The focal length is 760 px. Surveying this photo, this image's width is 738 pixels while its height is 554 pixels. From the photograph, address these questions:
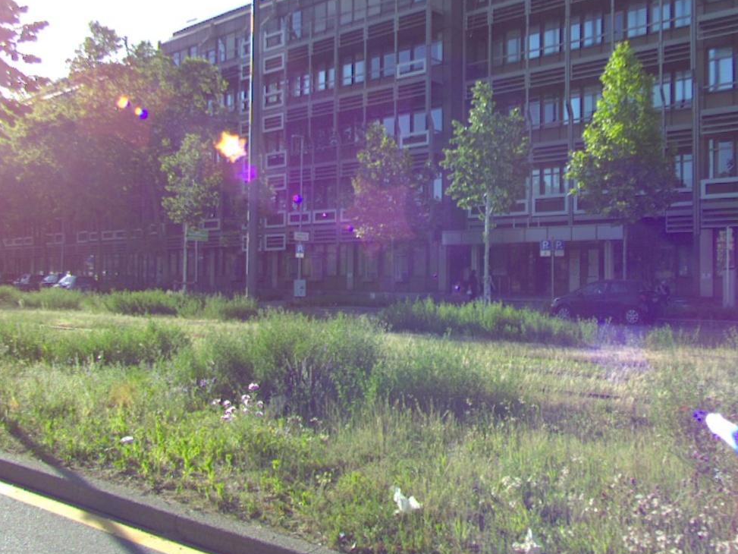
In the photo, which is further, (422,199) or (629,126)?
(422,199)

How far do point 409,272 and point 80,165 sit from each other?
21706 mm

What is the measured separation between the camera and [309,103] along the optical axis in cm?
4940

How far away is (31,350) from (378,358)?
237 inches

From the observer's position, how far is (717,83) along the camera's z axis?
32.0m

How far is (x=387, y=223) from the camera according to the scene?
38822mm

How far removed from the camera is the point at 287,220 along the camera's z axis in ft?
168

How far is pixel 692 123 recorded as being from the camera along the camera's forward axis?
33.7 m

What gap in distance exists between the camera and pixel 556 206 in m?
41.2

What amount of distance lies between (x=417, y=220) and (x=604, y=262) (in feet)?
36.3

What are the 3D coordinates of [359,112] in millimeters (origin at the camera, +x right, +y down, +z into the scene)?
(-584, -10235, 48161)

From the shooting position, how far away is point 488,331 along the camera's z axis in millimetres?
15297

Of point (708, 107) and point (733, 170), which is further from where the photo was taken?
point (733, 170)

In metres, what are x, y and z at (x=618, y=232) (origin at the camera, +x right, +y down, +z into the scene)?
(10.97, -1.89, 32.69)

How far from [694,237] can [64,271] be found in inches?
2590

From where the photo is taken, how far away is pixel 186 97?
49.5 m

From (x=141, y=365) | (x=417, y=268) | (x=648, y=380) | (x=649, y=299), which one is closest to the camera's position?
(x=648, y=380)

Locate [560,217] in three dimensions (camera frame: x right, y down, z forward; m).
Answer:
(10.26, -3.10, 39.92)

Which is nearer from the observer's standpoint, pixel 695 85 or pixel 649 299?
pixel 649 299

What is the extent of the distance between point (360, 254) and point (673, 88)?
20945mm

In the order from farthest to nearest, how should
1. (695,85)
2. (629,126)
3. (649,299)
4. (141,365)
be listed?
(695,85)
(629,126)
(649,299)
(141,365)

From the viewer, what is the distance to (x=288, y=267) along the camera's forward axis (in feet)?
173

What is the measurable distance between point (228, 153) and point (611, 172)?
38818 mm
